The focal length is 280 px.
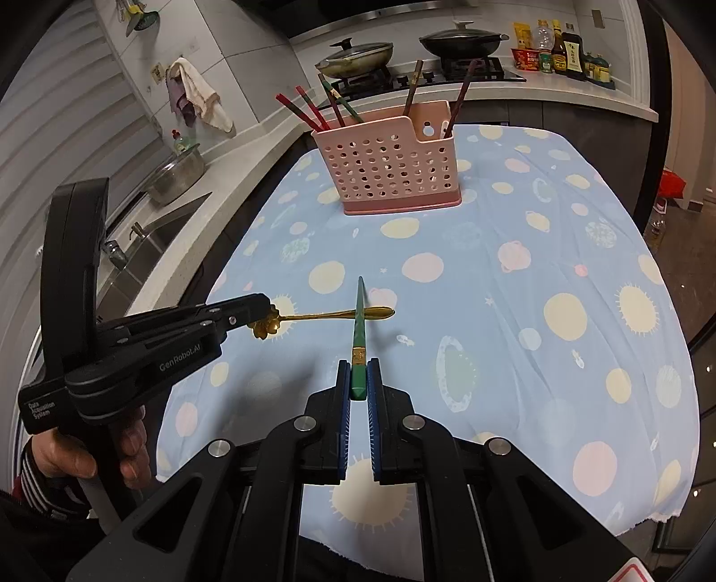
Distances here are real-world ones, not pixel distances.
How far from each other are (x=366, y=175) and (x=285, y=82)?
3.294ft

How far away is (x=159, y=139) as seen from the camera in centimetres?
79.7

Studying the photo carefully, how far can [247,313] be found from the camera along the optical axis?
17.3 centimetres

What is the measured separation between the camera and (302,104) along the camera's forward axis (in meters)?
1.01

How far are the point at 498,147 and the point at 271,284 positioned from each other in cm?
47.9

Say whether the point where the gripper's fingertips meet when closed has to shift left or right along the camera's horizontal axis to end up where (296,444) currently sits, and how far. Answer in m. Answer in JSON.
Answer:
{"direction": "left", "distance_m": 0.018}

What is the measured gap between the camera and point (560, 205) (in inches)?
12.02

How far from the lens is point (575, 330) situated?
0.21 metres

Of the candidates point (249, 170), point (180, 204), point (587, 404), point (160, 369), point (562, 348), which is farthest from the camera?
point (180, 204)

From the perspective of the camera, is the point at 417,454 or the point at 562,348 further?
the point at 562,348

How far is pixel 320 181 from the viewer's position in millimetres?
527

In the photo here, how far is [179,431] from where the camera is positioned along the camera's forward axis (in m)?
0.28

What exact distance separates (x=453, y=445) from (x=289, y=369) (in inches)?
9.80

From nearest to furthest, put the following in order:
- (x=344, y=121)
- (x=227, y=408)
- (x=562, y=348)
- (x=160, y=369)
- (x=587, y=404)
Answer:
(x=160, y=369) → (x=587, y=404) → (x=562, y=348) → (x=227, y=408) → (x=344, y=121)

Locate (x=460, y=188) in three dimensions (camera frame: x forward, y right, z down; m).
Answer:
(0.383, 0.155, -0.173)

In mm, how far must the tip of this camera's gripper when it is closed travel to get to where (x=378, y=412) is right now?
47

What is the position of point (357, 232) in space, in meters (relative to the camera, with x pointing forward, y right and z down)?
(0.387, -0.003, -0.098)

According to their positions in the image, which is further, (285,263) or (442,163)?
(285,263)

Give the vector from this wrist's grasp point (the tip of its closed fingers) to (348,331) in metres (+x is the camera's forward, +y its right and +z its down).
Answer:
(0.166, -0.013, -0.005)

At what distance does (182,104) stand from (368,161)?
0.88m

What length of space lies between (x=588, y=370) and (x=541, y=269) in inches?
4.96

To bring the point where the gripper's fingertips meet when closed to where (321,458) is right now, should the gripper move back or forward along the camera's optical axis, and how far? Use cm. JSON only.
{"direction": "back", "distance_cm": 6.4}

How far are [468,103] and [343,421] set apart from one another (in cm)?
89.2

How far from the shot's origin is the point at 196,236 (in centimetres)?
45.6

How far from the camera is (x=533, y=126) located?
24.26 inches

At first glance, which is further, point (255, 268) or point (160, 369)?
point (255, 268)

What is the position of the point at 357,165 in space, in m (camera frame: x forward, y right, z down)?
(0.346, -0.003, -0.185)
